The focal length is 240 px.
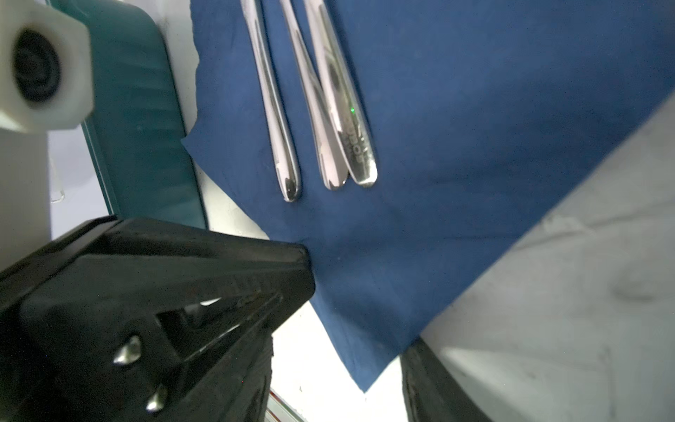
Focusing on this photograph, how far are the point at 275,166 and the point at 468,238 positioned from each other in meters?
0.095

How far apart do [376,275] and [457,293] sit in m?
0.029

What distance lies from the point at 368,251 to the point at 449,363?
0.047 metres

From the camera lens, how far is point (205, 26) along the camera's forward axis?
146mm

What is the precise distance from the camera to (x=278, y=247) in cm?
10.9

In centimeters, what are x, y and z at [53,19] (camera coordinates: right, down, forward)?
(-7.7, -4.7, 6.5)

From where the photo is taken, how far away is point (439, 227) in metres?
0.072

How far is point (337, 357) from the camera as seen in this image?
0.440 feet

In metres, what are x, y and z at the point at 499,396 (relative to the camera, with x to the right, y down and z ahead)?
(0.053, 0.058, 0.075)

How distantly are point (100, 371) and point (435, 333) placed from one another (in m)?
0.106

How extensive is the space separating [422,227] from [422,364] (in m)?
0.039

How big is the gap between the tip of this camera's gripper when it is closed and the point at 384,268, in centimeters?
3.5

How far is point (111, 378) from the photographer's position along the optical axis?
0.227 feet

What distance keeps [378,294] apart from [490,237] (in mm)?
43

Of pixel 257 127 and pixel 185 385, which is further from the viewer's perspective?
pixel 257 127

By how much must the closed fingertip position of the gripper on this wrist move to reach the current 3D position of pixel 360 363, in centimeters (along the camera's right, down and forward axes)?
(1.2, 1.3, 0.6)

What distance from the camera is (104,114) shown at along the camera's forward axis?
16.8cm

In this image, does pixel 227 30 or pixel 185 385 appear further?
pixel 227 30

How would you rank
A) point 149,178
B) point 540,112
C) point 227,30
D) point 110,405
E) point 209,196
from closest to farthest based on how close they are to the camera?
point 540,112 → point 110,405 → point 227,30 → point 149,178 → point 209,196

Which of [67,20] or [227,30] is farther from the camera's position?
[227,30]

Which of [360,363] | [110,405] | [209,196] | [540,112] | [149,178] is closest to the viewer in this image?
[540,112]

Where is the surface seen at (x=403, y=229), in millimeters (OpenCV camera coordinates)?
(24, 8, 81)

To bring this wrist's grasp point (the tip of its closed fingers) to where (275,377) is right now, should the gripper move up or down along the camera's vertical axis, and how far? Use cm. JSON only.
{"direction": "down", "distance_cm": 9.2}

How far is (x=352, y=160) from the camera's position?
0.296ft

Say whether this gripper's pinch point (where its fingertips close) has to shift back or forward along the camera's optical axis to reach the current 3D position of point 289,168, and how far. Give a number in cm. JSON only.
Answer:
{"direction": "forward", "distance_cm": 2.4}

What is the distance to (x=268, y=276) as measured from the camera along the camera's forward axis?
92 millimetres

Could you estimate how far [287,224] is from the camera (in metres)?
0.133
